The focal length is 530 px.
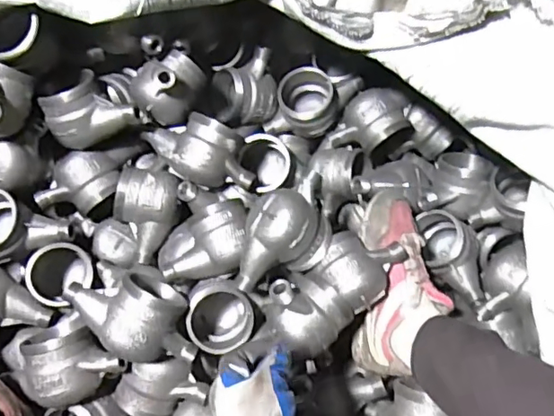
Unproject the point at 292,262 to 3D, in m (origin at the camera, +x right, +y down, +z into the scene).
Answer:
(0.018, 0.065, 0.637)

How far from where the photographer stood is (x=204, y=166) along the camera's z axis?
67.3cm

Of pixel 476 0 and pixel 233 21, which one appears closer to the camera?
pixel 476 0

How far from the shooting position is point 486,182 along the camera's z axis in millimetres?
701

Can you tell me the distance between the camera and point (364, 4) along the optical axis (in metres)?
0.61

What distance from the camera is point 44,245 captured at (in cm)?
66.2

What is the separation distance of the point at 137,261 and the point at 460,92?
1.506ft

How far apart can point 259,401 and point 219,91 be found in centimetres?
50.4

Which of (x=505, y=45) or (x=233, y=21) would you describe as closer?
(x=505, y=45)

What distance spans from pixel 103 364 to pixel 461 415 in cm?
38.6

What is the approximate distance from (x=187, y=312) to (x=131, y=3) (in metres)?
0.34

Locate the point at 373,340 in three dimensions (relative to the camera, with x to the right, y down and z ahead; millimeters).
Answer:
(120, 165, 669)

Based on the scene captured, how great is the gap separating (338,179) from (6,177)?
0.43 m

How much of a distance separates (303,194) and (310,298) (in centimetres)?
12.0

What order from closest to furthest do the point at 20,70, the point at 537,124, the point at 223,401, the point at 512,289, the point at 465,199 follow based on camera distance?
1. the point at 223,401
2. the point at 537,124
3. the point at 20,70
4. the point at 512,289
5. the point at 465,199

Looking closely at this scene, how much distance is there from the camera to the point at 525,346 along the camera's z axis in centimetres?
62.0

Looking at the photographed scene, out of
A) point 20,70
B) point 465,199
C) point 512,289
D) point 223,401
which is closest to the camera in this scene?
point 223,401

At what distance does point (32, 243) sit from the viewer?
2.150 ft

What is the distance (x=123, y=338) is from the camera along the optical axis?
57.4 centimetres

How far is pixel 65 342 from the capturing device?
1.995ft

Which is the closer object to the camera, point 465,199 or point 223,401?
point 223,401

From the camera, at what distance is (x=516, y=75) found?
559mm

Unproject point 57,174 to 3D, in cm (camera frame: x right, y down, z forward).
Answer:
(-28.7, -4.3, 69.7)
